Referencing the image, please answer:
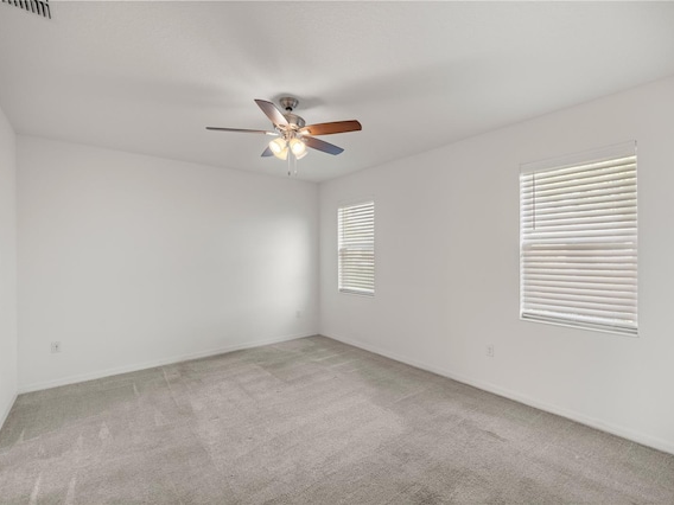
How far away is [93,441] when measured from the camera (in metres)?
2.62

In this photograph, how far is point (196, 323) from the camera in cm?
464

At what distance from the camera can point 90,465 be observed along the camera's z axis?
2327 mm

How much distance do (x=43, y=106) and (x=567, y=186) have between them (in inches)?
179

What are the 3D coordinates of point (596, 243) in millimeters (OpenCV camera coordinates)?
(2133, -73, 2601)

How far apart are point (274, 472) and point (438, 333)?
7.78 ft

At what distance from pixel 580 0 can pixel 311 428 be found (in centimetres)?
327

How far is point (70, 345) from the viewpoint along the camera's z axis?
382 centimetres

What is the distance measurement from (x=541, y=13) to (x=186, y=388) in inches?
167

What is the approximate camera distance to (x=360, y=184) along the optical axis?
5000 millimetres

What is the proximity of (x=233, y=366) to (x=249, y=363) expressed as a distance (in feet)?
0.69

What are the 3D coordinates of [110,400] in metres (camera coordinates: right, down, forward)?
(-2.21, 1.45, 3.34)

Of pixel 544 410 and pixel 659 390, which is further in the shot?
pixel 544 410

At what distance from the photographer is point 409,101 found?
270 centimetres

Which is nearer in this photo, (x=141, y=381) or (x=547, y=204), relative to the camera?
(x=547, y=204)

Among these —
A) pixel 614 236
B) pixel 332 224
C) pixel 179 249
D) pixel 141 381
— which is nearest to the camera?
pixel 614 236

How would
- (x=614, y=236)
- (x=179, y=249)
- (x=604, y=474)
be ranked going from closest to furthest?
(x=604, y=474)
(x=614, y=236)
(x=179, y=249)

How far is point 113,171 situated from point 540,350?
16.5ft

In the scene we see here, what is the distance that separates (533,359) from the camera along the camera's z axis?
298 centimetres

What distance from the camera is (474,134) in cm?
341

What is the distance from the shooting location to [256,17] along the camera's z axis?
1784 mm

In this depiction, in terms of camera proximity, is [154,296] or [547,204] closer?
[547,204]

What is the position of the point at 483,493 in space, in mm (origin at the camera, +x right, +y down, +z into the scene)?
(881, 1446, 1931)
